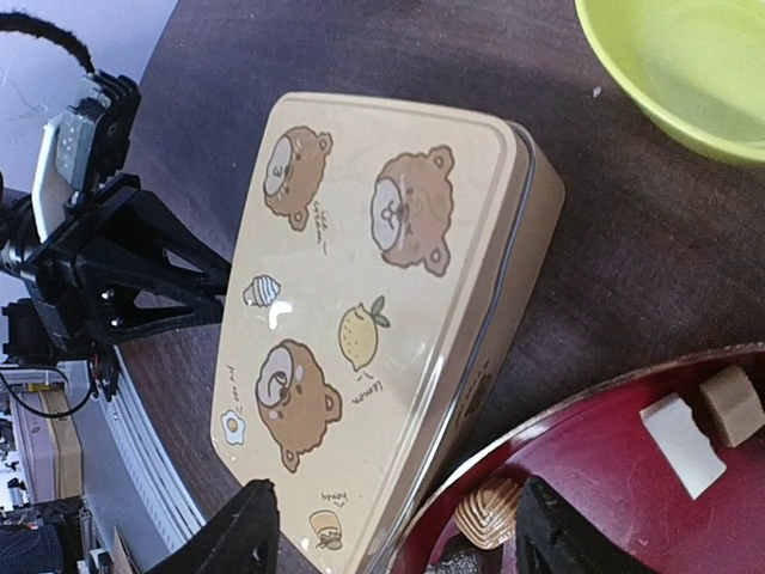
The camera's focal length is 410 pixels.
1. what move, relative to the hand itself, reaches the tin lid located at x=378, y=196
Measure in inches. A rough figure will do.
left 0 inches, up 2 inches, forward 3 inches
2. Work out how far left or right the green bowl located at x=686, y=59 is from the claw. Measure in inches. A rough figure will do.
right 5 inches
3. How far does the TCP still need to travel forward to reach the level of the green bowl, in inches? A rough figure will do.
3 inches
4. how far up or down should you move the gripper, in its own frame, to line up on the green bowl, in inches? A rough figure will do.
up 5 inches
